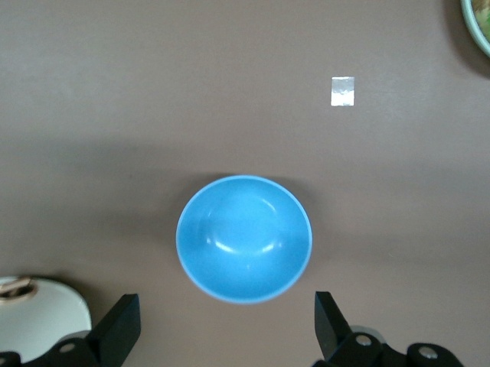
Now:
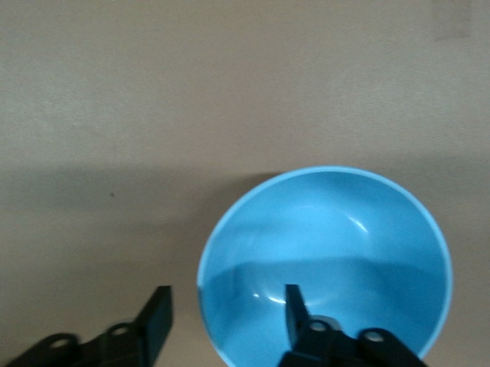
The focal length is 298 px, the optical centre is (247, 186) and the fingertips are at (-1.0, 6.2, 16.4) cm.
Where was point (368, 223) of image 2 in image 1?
[278, 209]
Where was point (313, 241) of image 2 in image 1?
[247, 214]
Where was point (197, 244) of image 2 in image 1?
[179, 207]
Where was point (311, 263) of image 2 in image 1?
[245, 226]
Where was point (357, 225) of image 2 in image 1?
[272, 208]
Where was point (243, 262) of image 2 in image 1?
[204, 220]
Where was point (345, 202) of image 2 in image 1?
[267, 196]
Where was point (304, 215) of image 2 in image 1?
[243, 199]
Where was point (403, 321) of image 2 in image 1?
[287, 265]
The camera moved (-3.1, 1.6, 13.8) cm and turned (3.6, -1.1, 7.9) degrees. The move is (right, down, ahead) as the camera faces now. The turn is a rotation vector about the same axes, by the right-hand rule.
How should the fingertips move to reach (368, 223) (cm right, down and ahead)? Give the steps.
Same point in image 1: (278, 209)
Lens distortion: small
Without the rotation = (278, 209) rotated by (-3.6, 1.1, -7.9) degrees = (288, 223)
Parallax in x = 288 - 368 = -80 px
Pixels from centre = 288 - 247 = 41 px
Depth = (focal length × move right - pixels from centre × move ahead) / parallax = (298 × (-3.1) - 41 × 13.8) / (-80) = (-923.8 - 565.8) / (-80) = -1489.6 / (-80) = 18.6 cm
Right of the camera = (x - centre x) × depth / focal length = (368 - 247) × 18.6 / 298 = 7.6 cm
Down from the camera = (y - centre y) × depth / focal length = (223 - 186) × 18.6 / 298 = 2.3 cm
From the fingertips = (right, down, depth) - fingertips = (7.6, 2.3, 18.6) - (-1.0, 6.2, 16.4) = (8.6, -3.9, 2.2) cm
Between the fingers? no
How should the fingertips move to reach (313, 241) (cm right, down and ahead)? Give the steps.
Same point in image 1: (247, 214)
Lens distortion: small
Without the rotation = (247, 214) rotated by (-3.6, 1.1, -7.9) degrees = (258, 232)
Parallax in x = 258 - 313 = -55 px
Pixels from centre = 258 - 247 = 11 px
Depth = (focal length × move right - pixels from centre × move ahead) / parallax = (298 × (-3.1) - 11 × 13.8) / (-55) = (-923.8 - 151.8) / (-55) = -1075.6 / (-55) = 19.6 cm
Right of the camera = (x - centre x) × depth / focal length = (313 - 247) × 19.6 / 298 = 4.3 cm
Down from the camera = (y - centre y) × depth / focal length = (241 - 186) × 19.6 / 298 = 3.6 cm
From the fingertips = (right, down, depth) - fingertips = (4.3, 3.6, 19.6) - (-1.0, 6.2, 16.4) = (5.3, -2.6, 3.2) cm
Between the fingers? no
